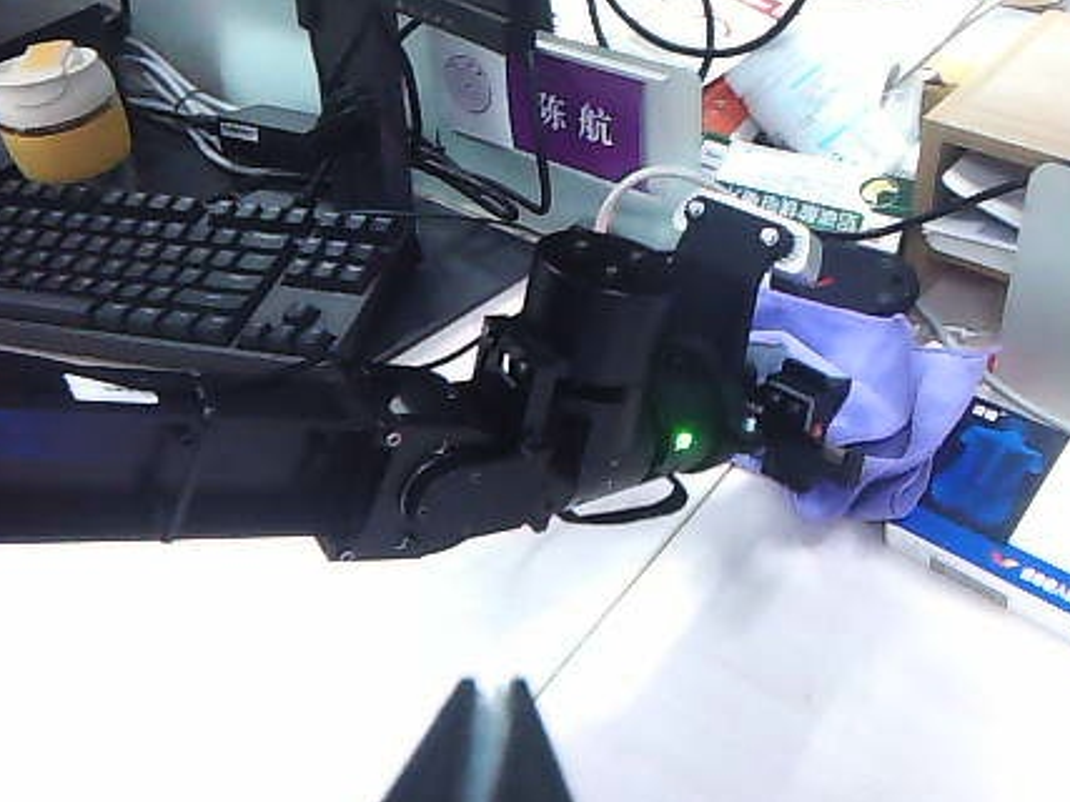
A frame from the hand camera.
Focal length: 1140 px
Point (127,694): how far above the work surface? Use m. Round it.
0.00
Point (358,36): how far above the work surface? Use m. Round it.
0.18
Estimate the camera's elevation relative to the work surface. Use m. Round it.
0.46
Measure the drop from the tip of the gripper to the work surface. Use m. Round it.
0.38
